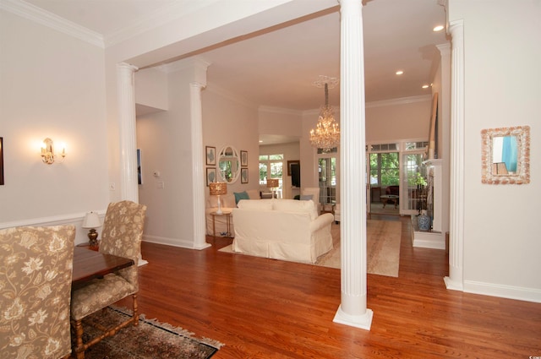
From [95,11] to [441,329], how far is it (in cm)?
535

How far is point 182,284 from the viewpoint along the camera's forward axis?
3.49 m

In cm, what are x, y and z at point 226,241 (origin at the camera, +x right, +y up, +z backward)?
(-95, -132, -571)

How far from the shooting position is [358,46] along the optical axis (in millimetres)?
2445

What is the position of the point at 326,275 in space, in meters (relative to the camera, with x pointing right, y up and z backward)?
(0.77, -1.32, -3.65)

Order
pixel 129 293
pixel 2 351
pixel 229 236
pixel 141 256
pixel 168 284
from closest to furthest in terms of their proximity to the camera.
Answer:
pixel 2 351, pixel 129 293, pixel 168 284, pixel 141 256, pixel 229 236

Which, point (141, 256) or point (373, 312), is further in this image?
point (141, 256)

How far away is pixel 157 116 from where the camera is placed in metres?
5.60

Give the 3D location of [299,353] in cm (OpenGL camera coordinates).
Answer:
(23, -139, -212)

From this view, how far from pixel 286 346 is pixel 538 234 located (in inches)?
112

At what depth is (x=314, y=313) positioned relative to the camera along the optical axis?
2691mm

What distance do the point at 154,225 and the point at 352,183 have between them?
471 cm

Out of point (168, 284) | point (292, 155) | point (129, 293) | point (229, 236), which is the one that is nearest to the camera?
point (129, 293)

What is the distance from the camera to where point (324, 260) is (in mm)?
4266

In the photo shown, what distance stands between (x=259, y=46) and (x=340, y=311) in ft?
13.8

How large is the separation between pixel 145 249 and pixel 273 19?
455 centimetres

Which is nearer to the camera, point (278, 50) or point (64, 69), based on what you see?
point (64, 69)

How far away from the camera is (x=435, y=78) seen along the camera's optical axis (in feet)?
18.7

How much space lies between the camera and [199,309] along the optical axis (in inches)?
111

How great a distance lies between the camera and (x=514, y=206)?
2.87 meters

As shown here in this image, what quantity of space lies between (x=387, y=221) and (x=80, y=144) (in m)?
7.12

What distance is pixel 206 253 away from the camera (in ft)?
15.8

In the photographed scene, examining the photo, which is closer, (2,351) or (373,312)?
(2,351)
